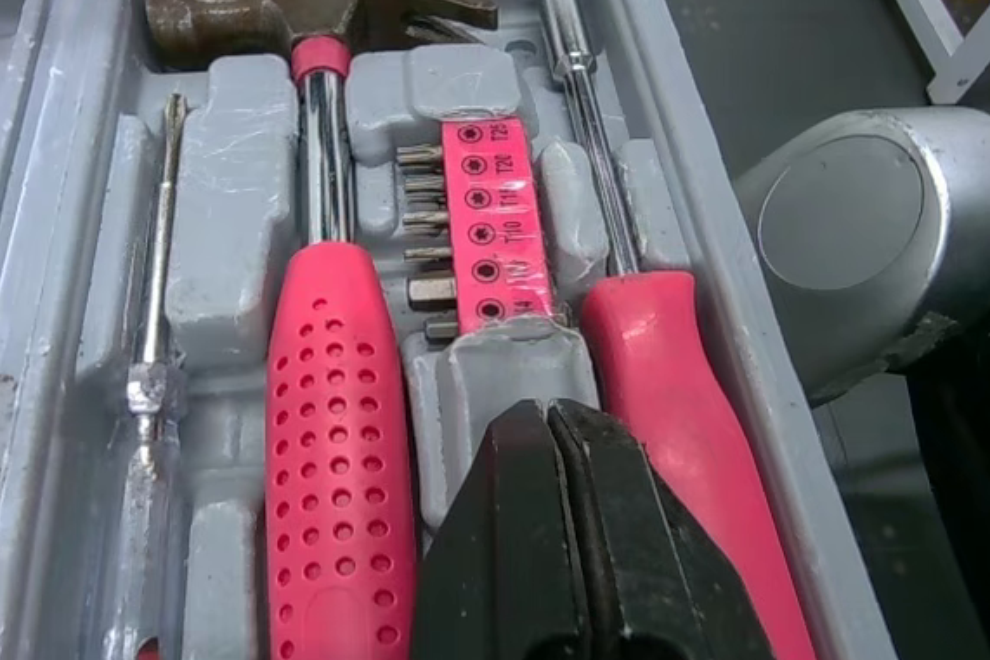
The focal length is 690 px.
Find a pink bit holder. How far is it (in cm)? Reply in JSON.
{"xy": [489, 215], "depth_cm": 12.0}
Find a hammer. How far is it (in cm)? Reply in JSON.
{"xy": [335, 459], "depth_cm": 9.8}
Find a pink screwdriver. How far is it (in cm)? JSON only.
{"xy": [661, 373], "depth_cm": 10.5}
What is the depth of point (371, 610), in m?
0.090
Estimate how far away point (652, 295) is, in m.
0.110
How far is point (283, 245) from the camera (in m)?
0.119
